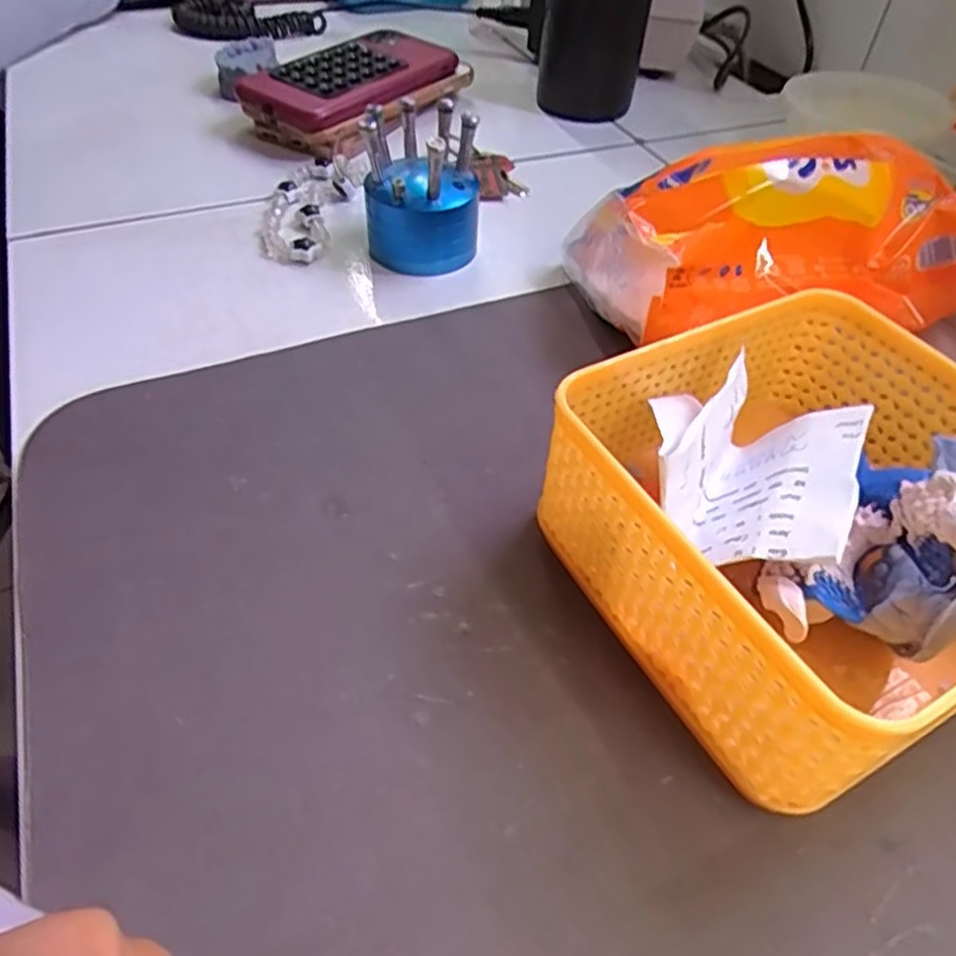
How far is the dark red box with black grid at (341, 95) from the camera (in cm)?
48.8
